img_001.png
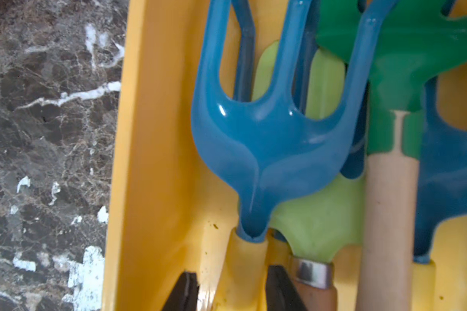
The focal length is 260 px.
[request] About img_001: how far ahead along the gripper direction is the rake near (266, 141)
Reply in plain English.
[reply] Only counting the approach direction, the rake near (266, 141) is forward of the fingertip plane by 3.1 centimeters.
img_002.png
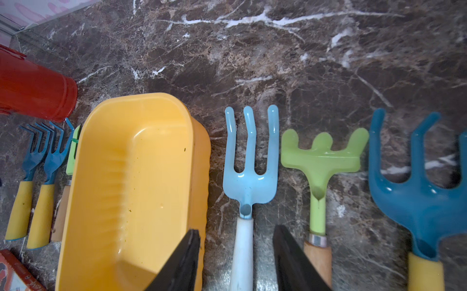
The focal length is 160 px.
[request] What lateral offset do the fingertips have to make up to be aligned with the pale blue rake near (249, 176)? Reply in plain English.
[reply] The lateral move that lines the hand up with the pale blue rake near (249, 176) is 1.9 centimeters right.
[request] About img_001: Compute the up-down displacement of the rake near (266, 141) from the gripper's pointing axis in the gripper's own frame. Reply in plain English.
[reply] In the gripper frame, the vertical correction needed to align with the rake near (266, 141) is 4.1 centimeters up.
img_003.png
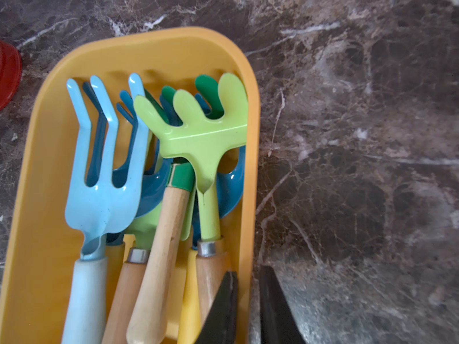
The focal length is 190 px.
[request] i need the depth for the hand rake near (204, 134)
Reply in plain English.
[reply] The depth of the hand rake near (204, 134) is 13.3 centimeters.
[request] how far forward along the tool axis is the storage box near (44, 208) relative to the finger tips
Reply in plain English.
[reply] The axial distance from the jaws to the storage box near (44, 208) is 5.3 centimeters.
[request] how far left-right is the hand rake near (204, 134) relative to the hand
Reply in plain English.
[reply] Relative to the jaws, the side-to-side position of the hand rake near (204, 134) is 2.7 centimeters left.
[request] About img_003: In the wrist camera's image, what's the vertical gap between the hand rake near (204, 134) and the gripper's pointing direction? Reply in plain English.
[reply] Measured in the wrist cam image, the hand rake near (204, 134)'s vertical distance from the end effector's aim line is 5.0 centimeters up.
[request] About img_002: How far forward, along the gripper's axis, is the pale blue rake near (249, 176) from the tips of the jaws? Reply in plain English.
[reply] The gripper's remaining advance to be level with the pale blue rake near (249, 176) is 9.1 centimeters.
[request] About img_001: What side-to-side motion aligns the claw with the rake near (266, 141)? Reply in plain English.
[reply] For the fingers to line up with the rake near (266, 141), the hand should shift 1.6 centimeters right.
